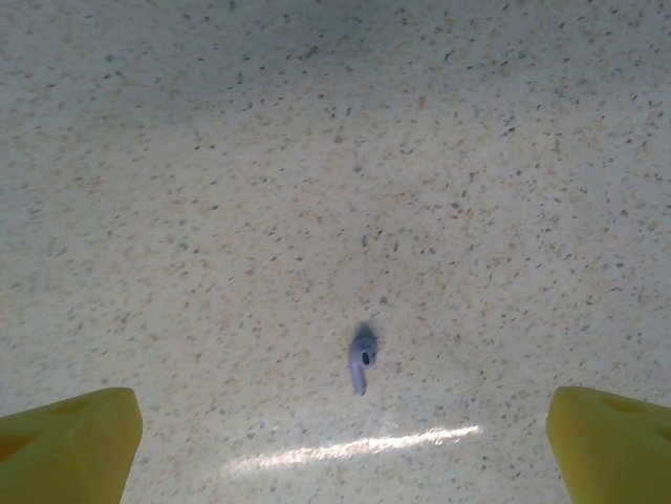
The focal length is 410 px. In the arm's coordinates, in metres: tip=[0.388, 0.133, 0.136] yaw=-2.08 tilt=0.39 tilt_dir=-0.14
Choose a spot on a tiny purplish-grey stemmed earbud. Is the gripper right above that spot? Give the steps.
Tiny purplish-grey stemmed earbud: pixel (360, 370)
Where the gripper would land: (376, 301)
Offset right in the image ≈ -0.008 m
Offset up in the image ≈ -0.035 m
Image right, in the arm's axes = (cos(yaw), sin(yaw)) = (cos(-2.08), sin(-2.08)) = (-0.487, -0.873)
Image up, in the arm's axes = (-sin(yaw), cos(yaw)) = (0.873, -0.487)
Move = offset right * image right + offset up * image up = -0.008 * (-0.487, -0.873) + (-0.035) * (0.873, -0.487) = (-0.027, 0.024) m
New position = tip + move = (0.388, 0.133) + (-0.027, 0.024) = (0.361, 0.157) m
Length of the move = sqrt((-0.027)^2 + 0.024^2) = 0.036 m
Lined up (within 0.02 m)? 0.036 >= 0.02, so no
